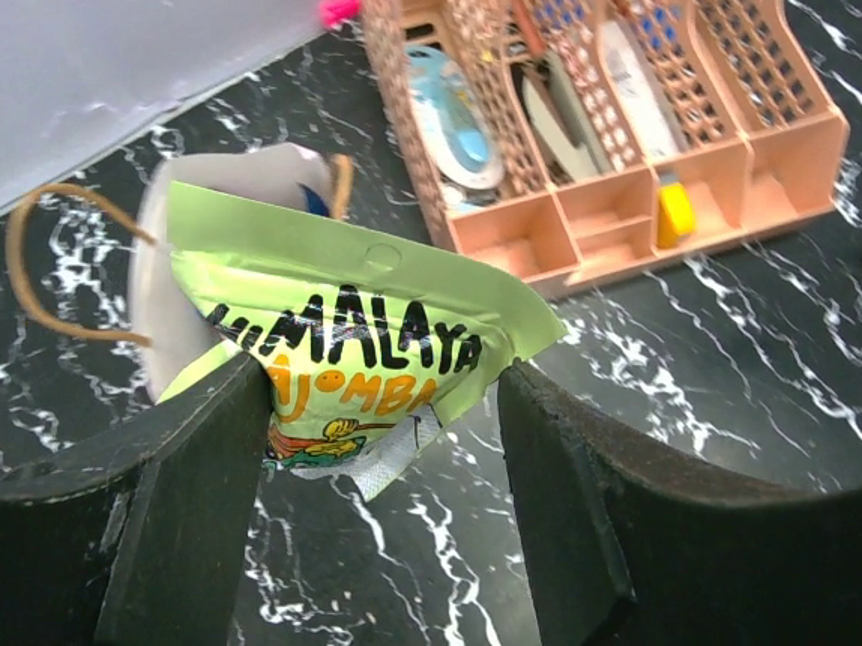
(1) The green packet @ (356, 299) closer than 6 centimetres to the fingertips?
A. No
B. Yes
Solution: B.
